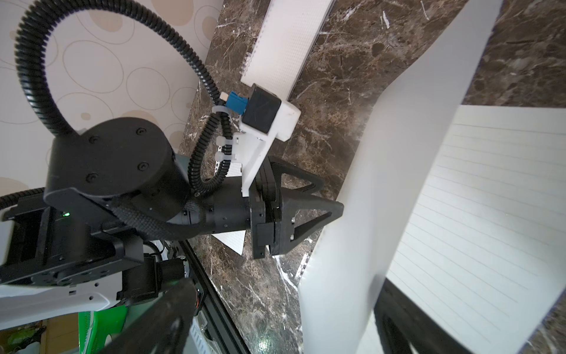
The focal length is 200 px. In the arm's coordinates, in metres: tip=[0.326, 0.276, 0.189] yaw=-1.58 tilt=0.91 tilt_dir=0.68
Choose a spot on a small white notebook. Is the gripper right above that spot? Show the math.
Small white notebook: pixel (478, 266)
Going straight down, the gripper lands at: (379, 247)
Gap right in the picture ≈ 0.082 m
Gap up in the picture ≈ -0.007 m
Picture right, in the arm's axes = (cos(yaw), sin(yaw)) = (cos(-1.58), sin(-1.58)) = (-0.009, -1.000)
Picture up, in the arm's axes = (-sin(yaw), cos(yaw)) = (1.000, -0.009)
Move = gap right · picture right + gap up · picture up = 0.082 · (-0.009, -1.000) + (-0.007) · (1.000, -0.009) = (-0.008, -0.082) m
Goal = tip + move = (0.326, 0.276) + (-0.008, -0.082) = (0.318, 0.194) m
Distance to move = √((-0.008)² + (-0.082)²) = 0.082 m
Lined up (within 0.02 m)? 0.082 ≥ 0.02, so no
